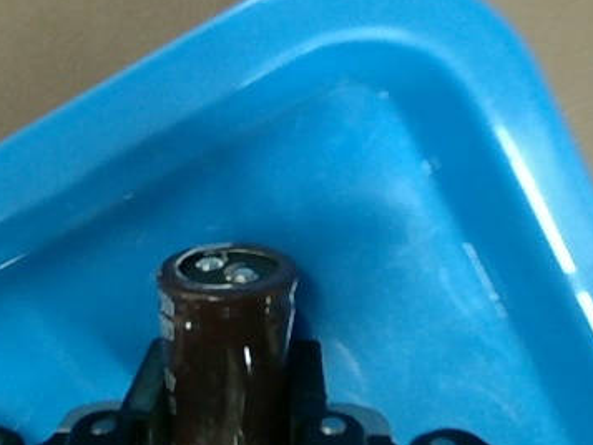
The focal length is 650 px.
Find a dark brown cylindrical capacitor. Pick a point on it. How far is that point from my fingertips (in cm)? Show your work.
Where the fingertips would meet: pixel (234, 400), depth ≈ 16.4 cm
Dark brown cylindrical capacitor: pixel (226, 294), depth ≈ 12.3 cm
Ahead = object depth - fingertip depth = 12.3 - 16.4 = -4.1 cm
Right of the fingertips ≈ 0.1 cm
Down from the fingertips ≈ -3.6 cm
Total distance = sqrt(ahead^2 + right^2 + down^2) = sqrt((-4.1)^2 + 0.1^2 + (-3.6)^2) = 5.5 cm
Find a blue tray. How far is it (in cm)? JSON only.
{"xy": [356, 123], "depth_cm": 14.8}
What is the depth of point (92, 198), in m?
0.141
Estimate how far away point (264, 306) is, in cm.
12.5
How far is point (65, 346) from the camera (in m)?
0.160
